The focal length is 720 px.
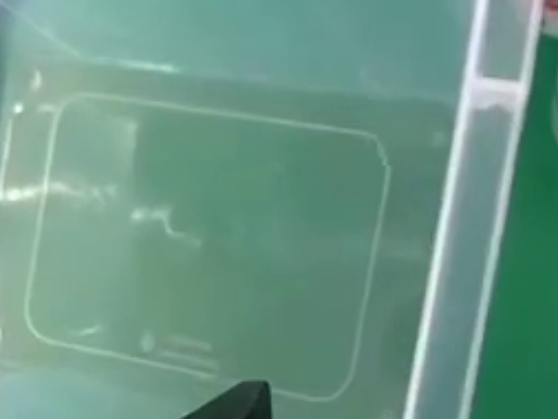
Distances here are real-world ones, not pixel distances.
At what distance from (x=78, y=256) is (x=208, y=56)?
0.104m

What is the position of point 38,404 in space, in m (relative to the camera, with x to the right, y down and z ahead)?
(-0.106, 0.088, 0.329)

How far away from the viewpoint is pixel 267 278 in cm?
30.1

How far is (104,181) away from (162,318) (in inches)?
2.56

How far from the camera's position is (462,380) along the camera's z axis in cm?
13.6

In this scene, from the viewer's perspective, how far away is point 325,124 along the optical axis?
0.981ft

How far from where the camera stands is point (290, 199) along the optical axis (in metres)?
0.301

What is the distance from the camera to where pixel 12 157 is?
343 mm

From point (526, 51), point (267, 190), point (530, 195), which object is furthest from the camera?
point (267, 190)

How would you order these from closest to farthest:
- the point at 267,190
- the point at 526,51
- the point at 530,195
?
the point at 526,51 → the point at 530,195 → the point at 267,190

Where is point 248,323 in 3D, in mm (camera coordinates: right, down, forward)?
(-12, 48, 302)

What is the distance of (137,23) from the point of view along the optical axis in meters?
0.320

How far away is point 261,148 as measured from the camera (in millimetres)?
307

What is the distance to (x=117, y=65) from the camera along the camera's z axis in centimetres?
33.1

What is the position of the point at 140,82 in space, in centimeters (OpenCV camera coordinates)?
(-5.8, -5.4, 32.7)

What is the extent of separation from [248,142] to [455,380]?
0.189 meters

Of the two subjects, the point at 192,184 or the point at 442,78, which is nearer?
the point at 442,78

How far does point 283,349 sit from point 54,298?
108 mm

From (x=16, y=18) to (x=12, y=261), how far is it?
108 millimetres

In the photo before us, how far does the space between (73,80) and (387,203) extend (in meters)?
0.151

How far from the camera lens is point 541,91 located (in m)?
0.273

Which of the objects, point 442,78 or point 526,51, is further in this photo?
point 442,78

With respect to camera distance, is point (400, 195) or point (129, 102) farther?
point (129, 102)
